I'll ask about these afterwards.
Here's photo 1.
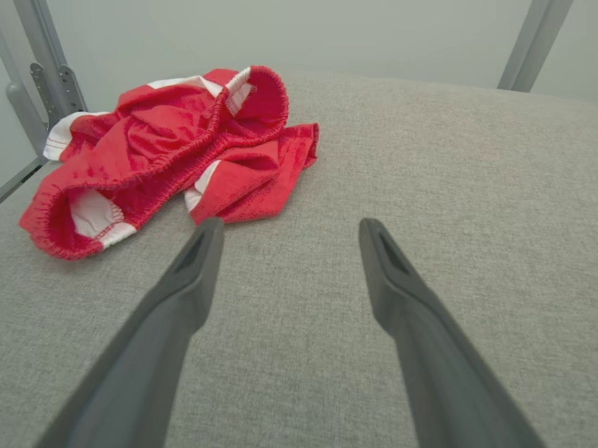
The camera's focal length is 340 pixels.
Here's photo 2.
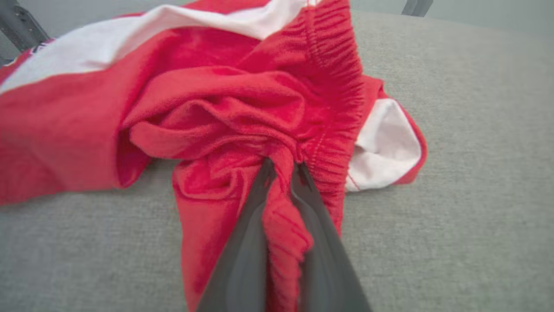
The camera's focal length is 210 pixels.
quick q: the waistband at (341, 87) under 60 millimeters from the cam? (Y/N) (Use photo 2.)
N
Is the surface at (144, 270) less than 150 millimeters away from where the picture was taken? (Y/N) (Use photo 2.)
Y
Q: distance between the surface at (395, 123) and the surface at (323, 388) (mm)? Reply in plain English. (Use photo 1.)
The estimated distance from the surface at (323, 388) to the surface at (395, 123) is 245 millimeters.
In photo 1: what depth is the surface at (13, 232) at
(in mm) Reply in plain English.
In camera coordinates, the surface at (13, 232) has a depth of 216 millimeters.
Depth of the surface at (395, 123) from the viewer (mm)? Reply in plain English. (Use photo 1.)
The camera is separated from the surface at (395, 123) by 317 millimeters.
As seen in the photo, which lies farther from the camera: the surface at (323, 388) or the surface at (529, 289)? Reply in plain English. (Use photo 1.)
Looking at the surface at (323, 388) and the surface at (529, 289), the one further back is the surface at (529, 289).
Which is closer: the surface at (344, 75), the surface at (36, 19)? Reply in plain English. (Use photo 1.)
Weighing the surface at (344, 75) against the surface at (36, 19) for camera distance, the nearer is the surface at (344, 75).
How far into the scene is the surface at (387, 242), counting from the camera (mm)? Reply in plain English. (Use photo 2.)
Relative to the camera, the surface at (387, 242) sits at a depth of 106 millimeters.
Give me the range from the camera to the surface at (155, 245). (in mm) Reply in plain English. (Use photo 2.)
In camera coordinates, the surface at (155, 245) has a depth of 102 millimeters.
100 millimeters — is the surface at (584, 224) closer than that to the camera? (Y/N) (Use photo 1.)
N
